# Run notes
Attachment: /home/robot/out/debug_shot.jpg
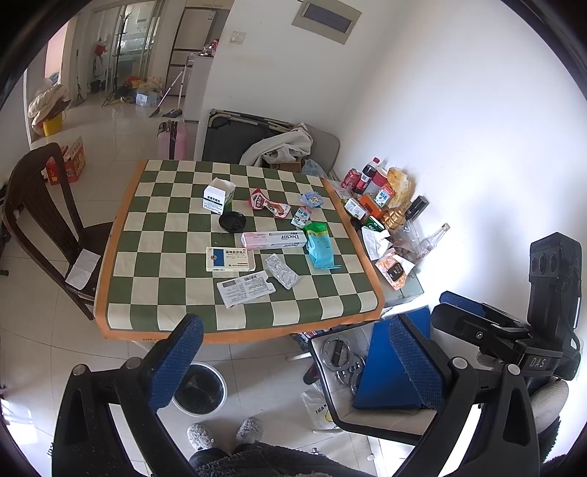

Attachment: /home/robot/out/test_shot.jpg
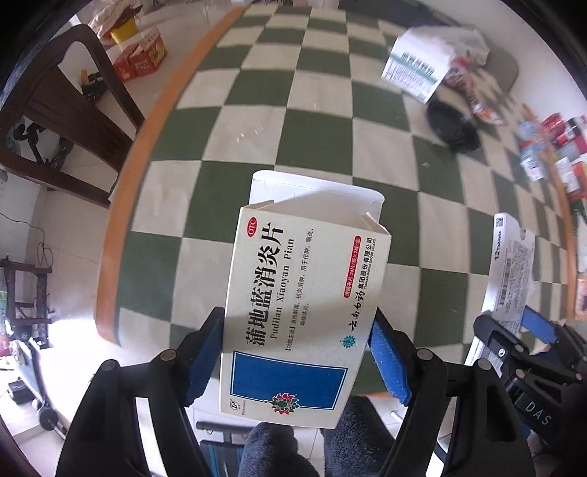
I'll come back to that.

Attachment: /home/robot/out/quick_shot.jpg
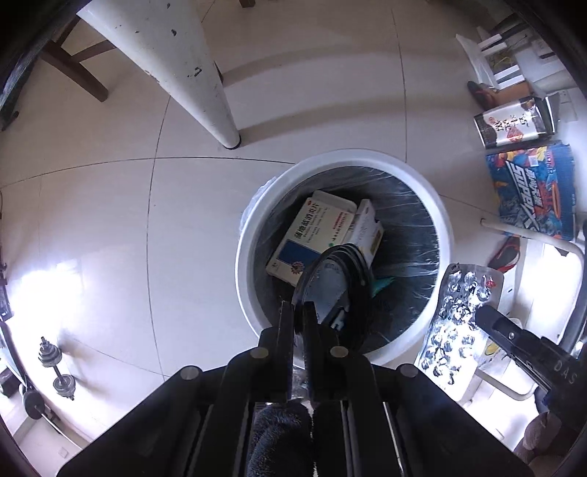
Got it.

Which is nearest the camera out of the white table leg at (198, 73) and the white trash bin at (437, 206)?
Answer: the white table leg
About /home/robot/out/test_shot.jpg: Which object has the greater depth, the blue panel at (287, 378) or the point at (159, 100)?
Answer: the point at (159, 100)
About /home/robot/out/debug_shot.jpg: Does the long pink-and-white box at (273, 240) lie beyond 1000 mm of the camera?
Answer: no
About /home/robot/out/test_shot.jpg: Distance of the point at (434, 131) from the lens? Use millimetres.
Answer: ~226 mm
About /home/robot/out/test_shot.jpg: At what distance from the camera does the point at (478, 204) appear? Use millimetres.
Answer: ~214 mm
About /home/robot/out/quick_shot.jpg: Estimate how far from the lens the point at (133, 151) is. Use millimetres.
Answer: ~411 mm
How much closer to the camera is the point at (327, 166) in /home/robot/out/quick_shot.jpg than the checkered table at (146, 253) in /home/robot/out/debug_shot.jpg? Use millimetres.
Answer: 340 mm
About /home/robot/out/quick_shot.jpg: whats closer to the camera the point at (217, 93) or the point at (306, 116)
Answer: the point at (217, 93)
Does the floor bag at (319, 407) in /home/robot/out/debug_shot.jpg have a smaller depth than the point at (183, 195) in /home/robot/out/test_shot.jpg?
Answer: no
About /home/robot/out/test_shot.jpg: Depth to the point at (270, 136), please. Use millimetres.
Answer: ~213 mm
